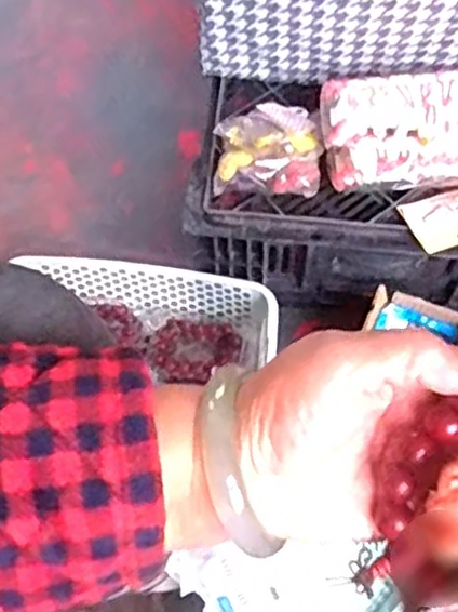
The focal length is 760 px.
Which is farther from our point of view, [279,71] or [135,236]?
[135,236]

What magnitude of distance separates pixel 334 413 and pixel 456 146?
45.8 centimetres

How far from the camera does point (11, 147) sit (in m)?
0.973

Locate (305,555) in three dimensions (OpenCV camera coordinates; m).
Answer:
(0.067, 0.216, 0.665)

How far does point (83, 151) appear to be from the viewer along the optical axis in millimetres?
974

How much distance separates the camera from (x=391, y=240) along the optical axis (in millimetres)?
711

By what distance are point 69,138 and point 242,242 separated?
0.360 m

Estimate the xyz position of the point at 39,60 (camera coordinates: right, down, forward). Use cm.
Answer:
(-26.4, -34.4, 107.1)

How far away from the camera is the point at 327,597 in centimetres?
68.8

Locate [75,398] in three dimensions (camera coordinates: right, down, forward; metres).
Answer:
(-0.057, 0.034, 0.286)

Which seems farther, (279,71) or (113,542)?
(279,71)

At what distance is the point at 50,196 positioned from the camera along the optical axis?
0.966 m

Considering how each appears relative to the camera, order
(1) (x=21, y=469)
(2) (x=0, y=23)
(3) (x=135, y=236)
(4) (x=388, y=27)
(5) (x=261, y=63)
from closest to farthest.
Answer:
1. (1) (x=21, y=469)
2. (4) (x=388, y=27)
3. (5) (x=261, y=63)
4. (3) (x=135, y=236)
5. (2) (x=0, y=23)

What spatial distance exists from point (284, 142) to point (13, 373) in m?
0.469

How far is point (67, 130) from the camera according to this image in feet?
3.269

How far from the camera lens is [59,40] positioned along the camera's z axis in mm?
1099

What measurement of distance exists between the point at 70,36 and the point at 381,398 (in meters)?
0.960

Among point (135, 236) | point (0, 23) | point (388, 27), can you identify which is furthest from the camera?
point (0, 23)

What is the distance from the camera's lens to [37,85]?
3.417ft

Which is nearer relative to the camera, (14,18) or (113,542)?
(113,542)

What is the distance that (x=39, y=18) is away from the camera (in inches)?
43.55

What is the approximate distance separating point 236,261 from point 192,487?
49.0 cm

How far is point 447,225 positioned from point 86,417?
0.504 metres
